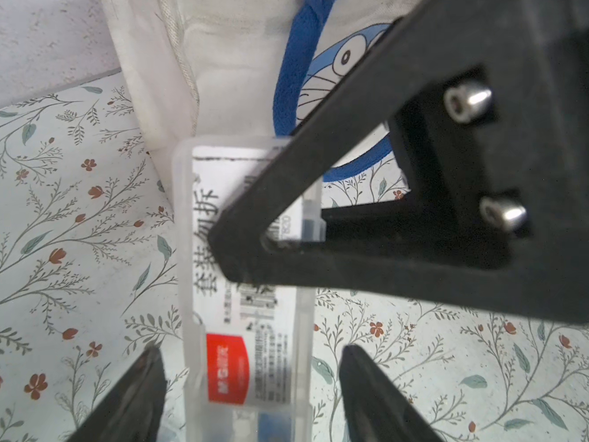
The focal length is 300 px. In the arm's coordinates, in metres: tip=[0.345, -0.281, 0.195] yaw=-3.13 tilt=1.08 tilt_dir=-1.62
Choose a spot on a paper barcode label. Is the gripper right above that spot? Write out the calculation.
Paper barcode label: pixel (247, 314)
Where the gripper would land: (239, 393)
Gap right in the picture ≈ -0.005 m, ignoring height (the point only appears right of the landing spot because of the viewpoint)
Gap up in the picture ≈ 0.011 m
Picture right, in the arm's axes = (cos(yaw), sin(yaw)) = (cos(-3.13), sin(-3.13)) = (-1.000, -0.012)
Picture up, in the arm's axes = (-sin(yaw), cos(yaw)) = (0.012, -1.000)
Move = gap right × picture right + gap up × picture up = -0.005 × (-1.000, -0.012) + 0.011 × (0.012, -1.000) = (0.005, -0.011) m
New position = tip + move = (0.345, -0.281) + (0.005, -0.011) = (0.350, -0.292) m
Length of the move = √(0.005² + (-0.011)²) = 0.012 m
Lined up (within 0.02 m)? 0.012 < 0.02, so yes
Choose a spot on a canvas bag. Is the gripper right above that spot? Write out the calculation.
Canvas bag: pixel (203, 5)
Where the gripper would land: (239, 393)
Gap right in the picture ≈ -0.029 m
Gap up in the picture ≈ 0.127 m
Picture right, in the arm's axes = (cos(yaw), sin(yaw)) = (cos(-3.13), sin(-3.13)) = (-1.000, -0.012)
Picture up, in the arm's axes = (-sin(yaw), cos(yaw)) = (0.012, -1.000)
Move = gap right × picture right + gap up × picture up = -0.029 × (-1.000, -0.012) + 0.127 × (0.012, -1.000) = (0.031, -0.127) m
New position = tip + move = (0.345, -0.281) + (0.031, -0.127) = (0.376, -0.408) m
Length of the move = √(0.031² + (-0.127)²) = 0.131 m
Lined up (within 0.02 m)? 0.131 ≥ 0.02, so no
